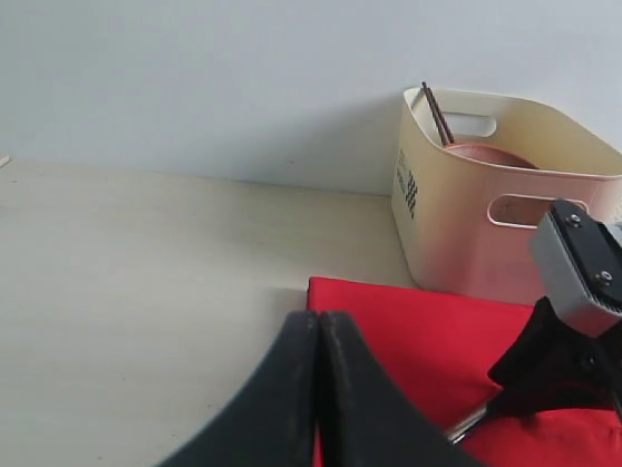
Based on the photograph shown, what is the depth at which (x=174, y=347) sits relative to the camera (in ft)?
1.372

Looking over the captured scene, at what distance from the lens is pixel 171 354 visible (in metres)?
0.410

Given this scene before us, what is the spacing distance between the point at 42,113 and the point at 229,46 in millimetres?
234

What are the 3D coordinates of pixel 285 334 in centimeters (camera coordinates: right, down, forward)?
(-0.5, 1.9, 10.3)

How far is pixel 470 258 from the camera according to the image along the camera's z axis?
0.463 m

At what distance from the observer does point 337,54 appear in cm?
58.3

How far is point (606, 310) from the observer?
0.822 ft

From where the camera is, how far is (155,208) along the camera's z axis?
598 millimetres

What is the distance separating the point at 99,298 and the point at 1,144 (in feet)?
1.046

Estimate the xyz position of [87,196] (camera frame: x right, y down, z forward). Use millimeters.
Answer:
(-245, -41, 608)

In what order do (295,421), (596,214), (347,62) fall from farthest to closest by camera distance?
(347,62)
(596,214)
(295,421)

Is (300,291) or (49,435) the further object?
(300,291)

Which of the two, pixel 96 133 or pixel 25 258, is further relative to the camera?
pixel 96 133

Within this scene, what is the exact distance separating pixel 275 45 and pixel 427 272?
0.947 feet

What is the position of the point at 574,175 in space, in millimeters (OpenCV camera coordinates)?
(199, -44, 412)

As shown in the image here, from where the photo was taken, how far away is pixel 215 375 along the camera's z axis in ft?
1.303

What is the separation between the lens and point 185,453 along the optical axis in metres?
0.068

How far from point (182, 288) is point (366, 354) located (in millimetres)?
404

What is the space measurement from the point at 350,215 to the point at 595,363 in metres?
0.367

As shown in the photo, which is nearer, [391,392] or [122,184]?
[391,392]

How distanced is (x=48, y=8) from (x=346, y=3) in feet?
1.010

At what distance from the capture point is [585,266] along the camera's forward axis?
264 mm

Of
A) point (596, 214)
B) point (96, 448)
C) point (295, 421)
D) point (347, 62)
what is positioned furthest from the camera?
point (347, 62)
